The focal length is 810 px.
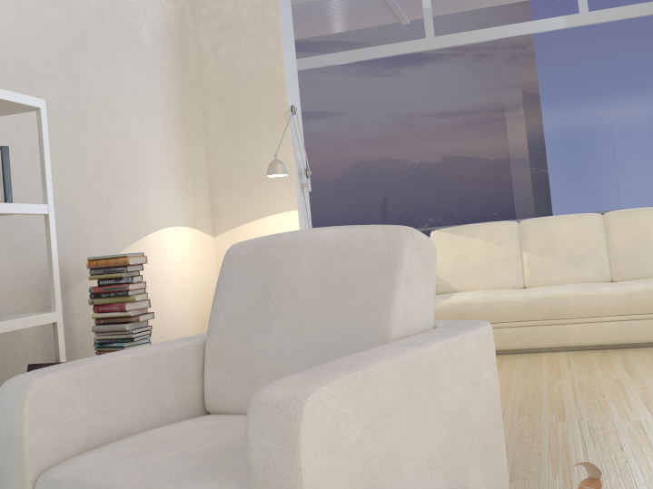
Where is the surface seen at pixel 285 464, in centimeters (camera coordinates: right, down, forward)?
(-7, 37, 138)

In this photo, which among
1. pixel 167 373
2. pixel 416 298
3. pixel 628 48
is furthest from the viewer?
pixel 628 48

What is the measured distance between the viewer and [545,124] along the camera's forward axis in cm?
815

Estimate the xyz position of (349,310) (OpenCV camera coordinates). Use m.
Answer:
(0.06, 0.16, 2.00)

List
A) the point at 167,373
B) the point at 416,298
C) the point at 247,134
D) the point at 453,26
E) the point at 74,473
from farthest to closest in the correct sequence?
1. the point at 453,26
2. the point at 247,134
3. the point at 167,373
4. the point at 416,298
5. the point at 74,473

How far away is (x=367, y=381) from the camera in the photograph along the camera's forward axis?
154 centimetres

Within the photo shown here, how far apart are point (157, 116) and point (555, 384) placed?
124 inches

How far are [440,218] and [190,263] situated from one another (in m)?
8.87

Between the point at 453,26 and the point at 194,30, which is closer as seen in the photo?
the point at 194,30

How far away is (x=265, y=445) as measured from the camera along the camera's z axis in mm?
1404

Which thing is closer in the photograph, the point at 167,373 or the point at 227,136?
the point at 167,373

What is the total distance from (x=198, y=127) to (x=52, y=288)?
9.79ft

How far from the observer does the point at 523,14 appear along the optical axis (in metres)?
15.7

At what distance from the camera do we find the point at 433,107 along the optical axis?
14.2 metres

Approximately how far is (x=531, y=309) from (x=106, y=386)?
3.64 meters

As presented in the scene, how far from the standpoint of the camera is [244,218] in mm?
6241

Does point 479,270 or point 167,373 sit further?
point 479,270

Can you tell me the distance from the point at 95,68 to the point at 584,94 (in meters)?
5.15

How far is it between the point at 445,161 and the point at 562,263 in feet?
28.9

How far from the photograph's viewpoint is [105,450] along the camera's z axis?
6.19 feet

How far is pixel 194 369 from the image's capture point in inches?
88.8

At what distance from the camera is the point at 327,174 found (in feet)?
43.6

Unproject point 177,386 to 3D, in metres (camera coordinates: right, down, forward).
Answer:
(-0.41, 0.38, 2.20)
